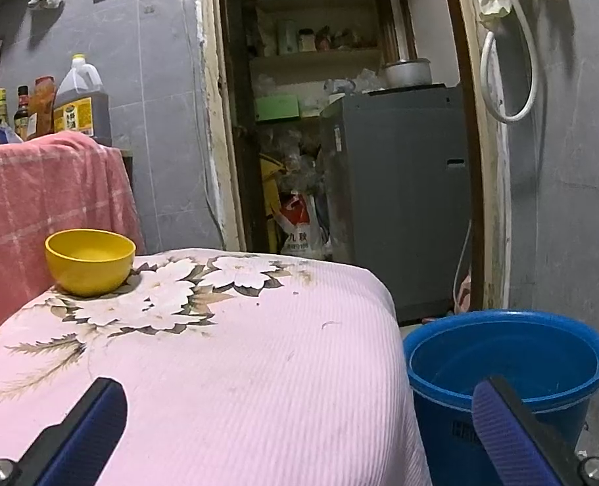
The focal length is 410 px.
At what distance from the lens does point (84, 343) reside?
367mm

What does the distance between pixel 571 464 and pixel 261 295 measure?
0.46 m

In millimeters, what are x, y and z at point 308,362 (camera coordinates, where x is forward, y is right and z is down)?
(339, 8, 103)

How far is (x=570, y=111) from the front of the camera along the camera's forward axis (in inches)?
30.12

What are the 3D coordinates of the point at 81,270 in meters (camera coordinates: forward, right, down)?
(0.482, -0.290, 0.033)

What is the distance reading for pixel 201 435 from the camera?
0.777 feet

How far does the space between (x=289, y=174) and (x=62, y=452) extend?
1936 mm

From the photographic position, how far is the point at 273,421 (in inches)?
10.05

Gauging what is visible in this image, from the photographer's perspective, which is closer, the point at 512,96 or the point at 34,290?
the point at 34,290

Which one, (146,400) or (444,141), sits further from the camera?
(444,141)

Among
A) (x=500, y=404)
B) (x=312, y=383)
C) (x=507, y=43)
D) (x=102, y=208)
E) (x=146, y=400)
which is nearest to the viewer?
(x=500, y=404)

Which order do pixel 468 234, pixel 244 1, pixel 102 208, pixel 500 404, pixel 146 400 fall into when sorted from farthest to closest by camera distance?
pixel 244 1 → pixel 468 234 → pixel 102 208 → pixel 146 400 → pixel 500 404

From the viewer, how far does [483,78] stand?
81.4cm

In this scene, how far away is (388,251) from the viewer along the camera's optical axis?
4.631 feet

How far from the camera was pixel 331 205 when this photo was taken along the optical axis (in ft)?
5.80

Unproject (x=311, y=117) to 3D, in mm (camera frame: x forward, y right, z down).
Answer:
(2075, 67, -665)

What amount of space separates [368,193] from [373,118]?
259 mm

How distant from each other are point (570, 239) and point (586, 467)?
3.252ft

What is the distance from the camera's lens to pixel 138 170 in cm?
97.1

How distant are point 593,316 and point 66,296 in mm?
1048

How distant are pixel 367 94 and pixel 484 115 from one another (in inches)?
17.81

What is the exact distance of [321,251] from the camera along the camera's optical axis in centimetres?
196.9

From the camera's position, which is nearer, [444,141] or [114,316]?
[114,316]
